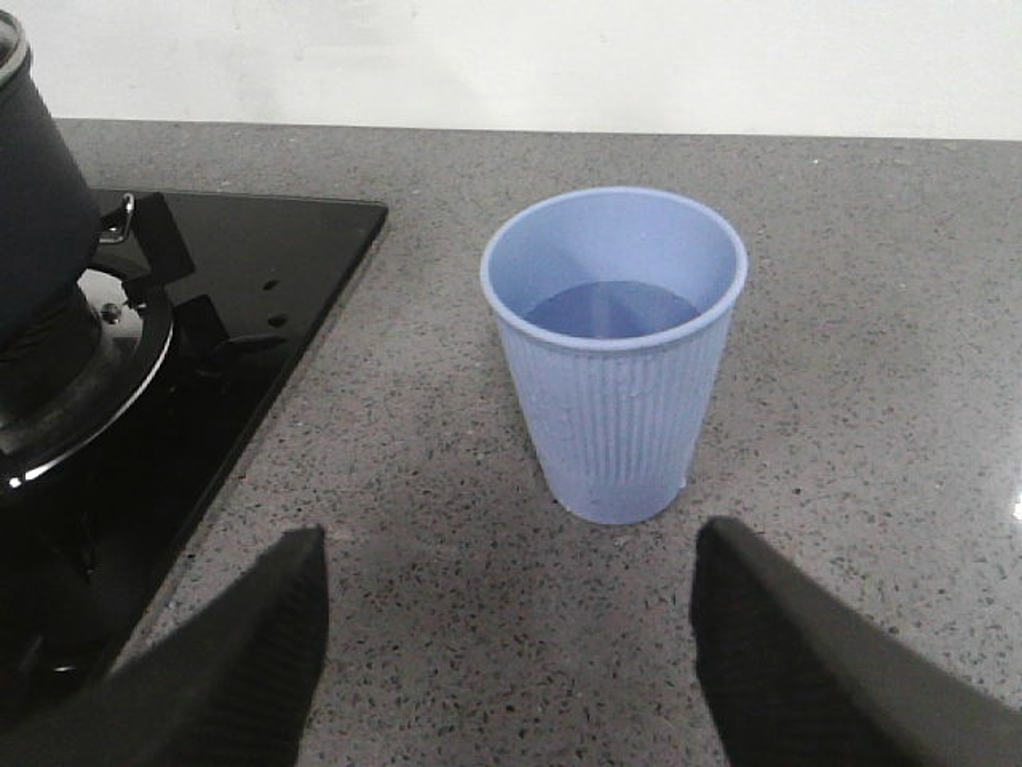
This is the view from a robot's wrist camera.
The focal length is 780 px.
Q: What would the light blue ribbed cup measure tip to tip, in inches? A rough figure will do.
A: 5 in.
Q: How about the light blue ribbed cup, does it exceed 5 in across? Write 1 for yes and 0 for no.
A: 0
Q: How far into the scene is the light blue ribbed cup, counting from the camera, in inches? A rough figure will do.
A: 9 in.
